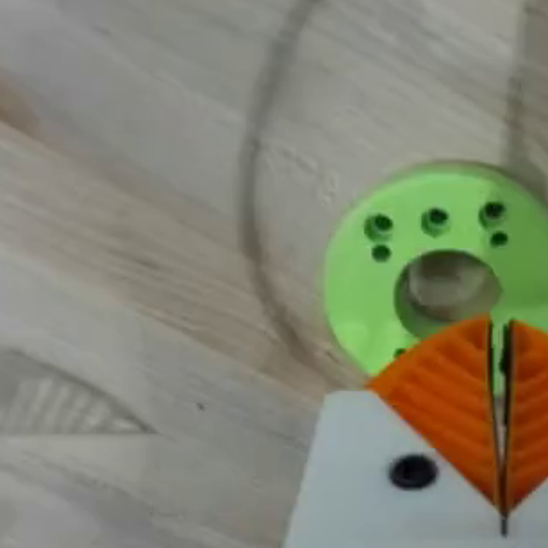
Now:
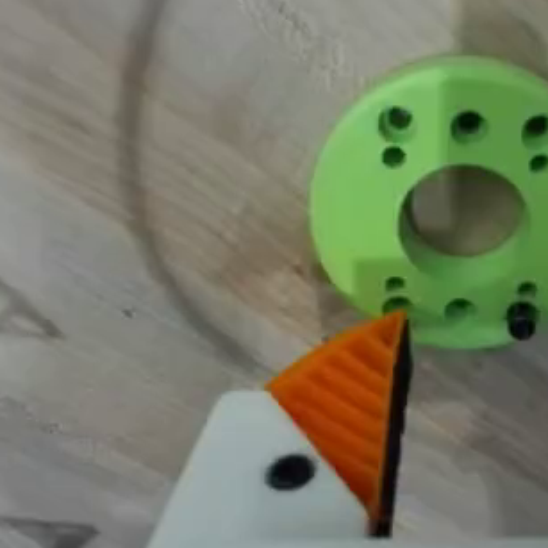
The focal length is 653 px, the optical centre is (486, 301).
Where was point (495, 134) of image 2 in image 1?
[457, 223]
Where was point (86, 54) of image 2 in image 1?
[150, 210]
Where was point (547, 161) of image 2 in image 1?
[504, 237]
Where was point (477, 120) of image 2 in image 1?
[444, 214]
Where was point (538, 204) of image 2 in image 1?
[502, 271]
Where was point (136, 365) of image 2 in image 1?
[212, 449]
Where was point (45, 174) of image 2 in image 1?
[129, 304]
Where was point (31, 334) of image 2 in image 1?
[129, 432]
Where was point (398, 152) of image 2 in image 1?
[384, 249]
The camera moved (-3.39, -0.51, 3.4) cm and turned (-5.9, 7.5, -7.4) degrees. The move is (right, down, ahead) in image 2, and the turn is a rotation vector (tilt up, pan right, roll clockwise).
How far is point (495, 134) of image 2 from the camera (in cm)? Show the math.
In image 1: (457, 223)
Lens distortion: small
With the camera's turn undone = (457, 223) rotated by (5.9, -7.5, 7.4) degrees = (384, 143)
Disparity in x = 384 − 495 = -111 px
Pixels from centre = 384 − 486 = -102 px
Depth = (focal length × move right − pixels from centre × move ahead) ÷ disparity = (653 × (-3.39) − (-102) × 3.4) ÷ (-111) = (-2213.67 − (-346.8)) ÷ (-111) = -1866.87 ÷ (-111) = 16.8 cm
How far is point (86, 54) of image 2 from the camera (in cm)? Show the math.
In image 1: (150, 210)
Lens distortion: small
With the camera's turn undone = (150, 210) rotated by (5.9, -7.5, 7.4) degrees = (45, 76)
Disparity in x = 45 − 86 = -41 px
Pixels from centre = 45 − 486 = -441 px
Depth = (focal length × move right − pixels from centre × move ahead) ÷ disparity = (653 × (-3.39) − (-441) × 3.4) ÷ (-41) = (-2213.67 − (-1499.4)) ÷ (-41) = -714.27 ÷ (-41) = 17.4 cm
